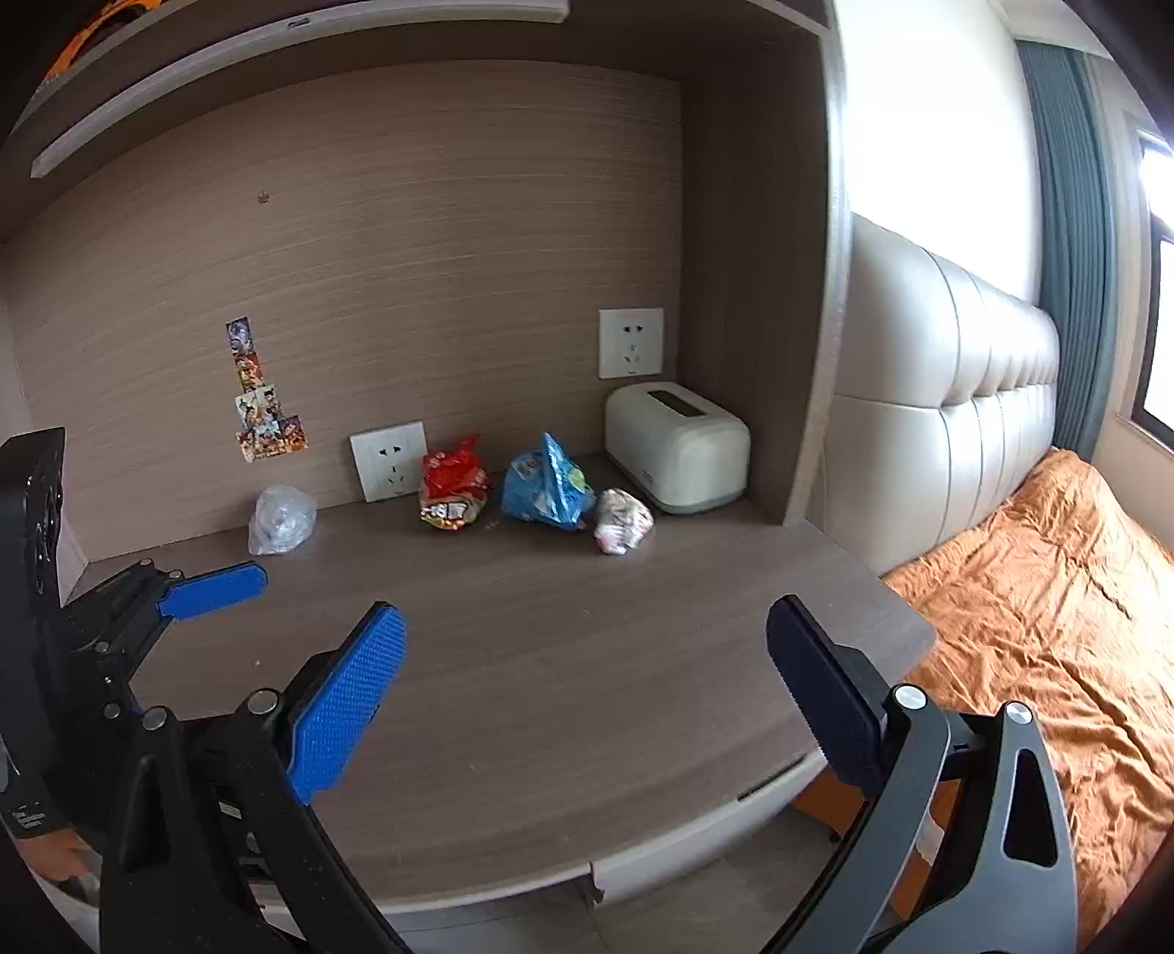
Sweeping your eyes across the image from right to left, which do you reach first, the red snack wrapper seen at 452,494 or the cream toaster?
The cream toaster.
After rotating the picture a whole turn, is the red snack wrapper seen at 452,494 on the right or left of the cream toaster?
Left.
